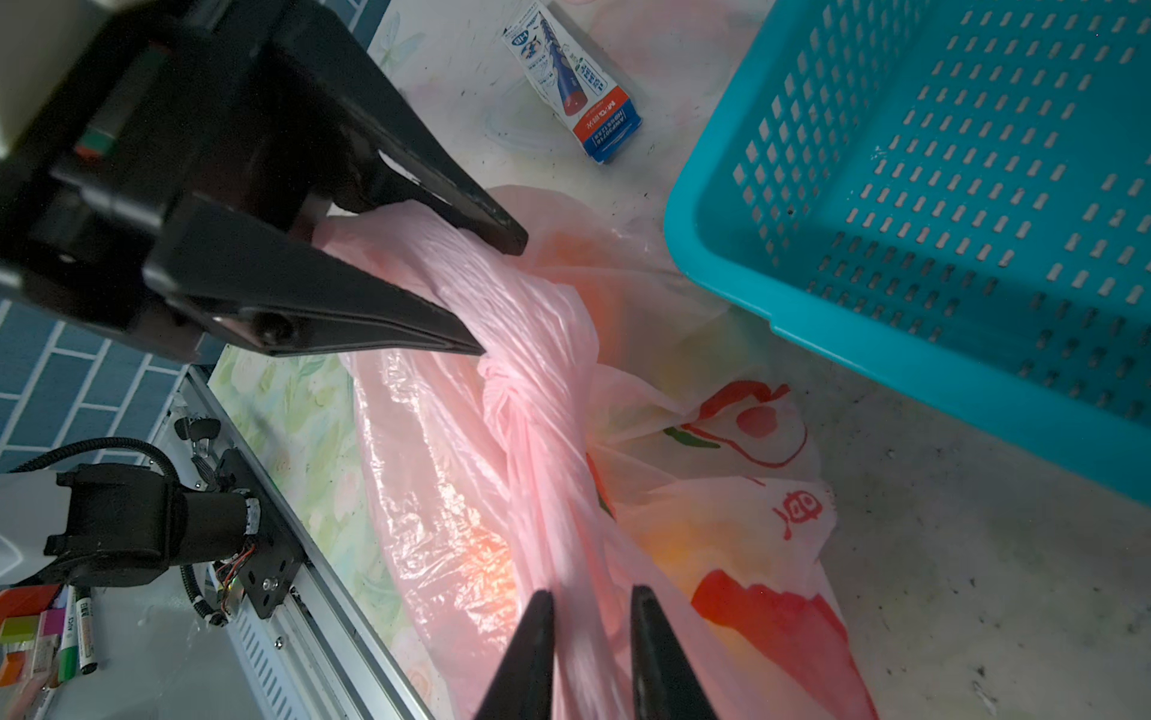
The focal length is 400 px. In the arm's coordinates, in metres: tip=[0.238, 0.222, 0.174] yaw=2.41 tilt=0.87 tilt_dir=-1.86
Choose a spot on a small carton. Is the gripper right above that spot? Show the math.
Small carton: at (576, 94)
Going straight down, the gripper lands at: (580, 609)
Gap right in the picture ≈ -0.073 m
Gap up in the picture ≈ 0.330 m
Picture right, in the arm's axes = (cos(yaw), sin(yaw)) = (cos(2.41), sin(2.41)) = (-0.744, 0.668)
Picture up, in the arm's axes = (-sin(yaw), cos(yaw)) = (-0.668, -0.744)
Move = gap right × picture right + gap up × picture up = -0.073 × (-0.744, 0.668) + 0.330 × (-0.668, -0.744) = (-0.166, -0.294) m
Goal = tip + move = (0.238, 0.222) + (-0.166, -0.294) = (0.072, -0.072) m
Distance to move = √((-0.166)² + (-0.294)²) = 0.338 m
Lined up (within 0.02 m)? 0.338 ≥ 0.02, so no
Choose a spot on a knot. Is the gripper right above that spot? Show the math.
Knot: at (517, 375)
Going straight down, the gripper lands at: (580, 609)
Gap right in the picture ≈ -0.017 m
Gap up in the picture ≈ 0.055 m
Picture right, in the arm's axes = (cos(yaw), sin(yaw)) = (cos(2.41), sin(2.41)) = (-0.744, 0.668)
Picture up, in the arm's axes = (-sin(yaw), cos(yaw)) = (-0.668, -0.744)
Move = gap right × picture right + gap up × picture up = -0.017 × (-0.744, 0.668) + 0.055 × (-0.668, -0.744) = (-0.024, -0.052) m
Goal = tip + move = (0.238, 0.222) + (-0.024, -0.052) = (0.214, 0.170) m
Distance to move = √((-0.024)² + (-0.052)²) = 0.057 m
Lined up (within 0.02 m)? 0.057 ≥ 0.02, so no
